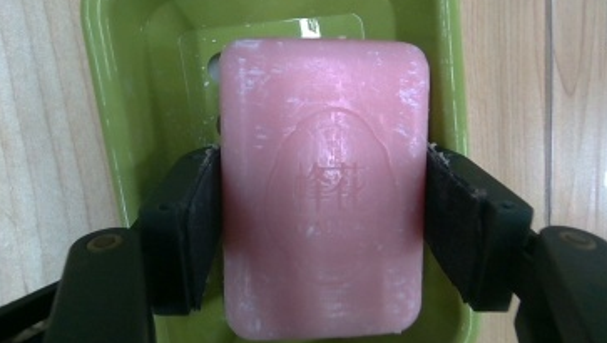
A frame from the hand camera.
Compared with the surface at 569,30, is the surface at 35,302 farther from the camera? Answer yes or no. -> no
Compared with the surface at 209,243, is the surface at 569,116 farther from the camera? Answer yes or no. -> yes
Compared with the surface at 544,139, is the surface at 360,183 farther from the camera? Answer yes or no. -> no
